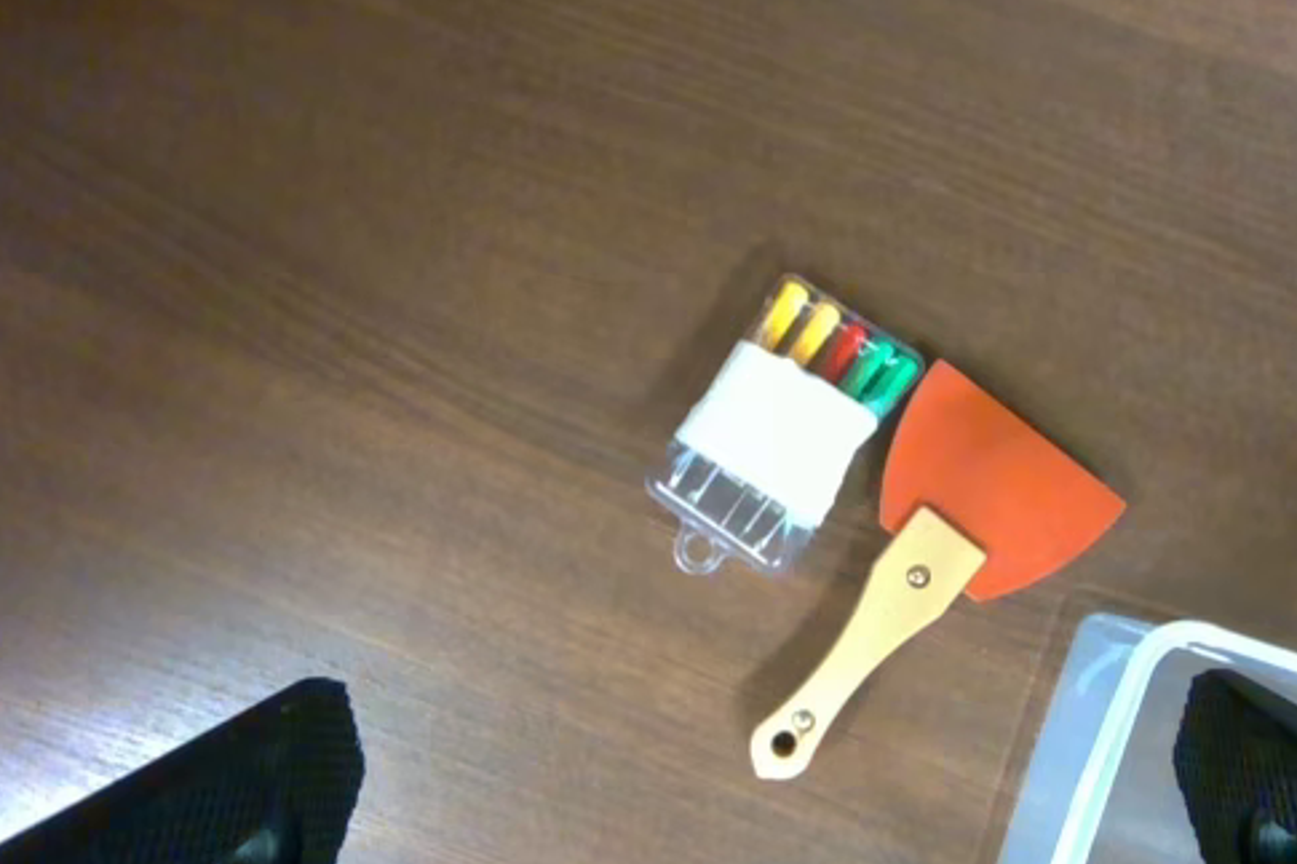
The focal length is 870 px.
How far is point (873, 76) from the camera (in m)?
0.393
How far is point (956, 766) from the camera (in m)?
0.367
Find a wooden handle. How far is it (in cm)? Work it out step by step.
Location: (929, 560)
Edges: (757, 774), (954, 531)
Size in pixels = √((954 − 757)² + (774 − 531)²) = 313 px
True size ≈ 12.9 cm
Distance = focal length × true size ÷ size in pixels = 870 × 12.9 ÷ 313 = 35.9 cm
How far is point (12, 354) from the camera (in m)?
0.404
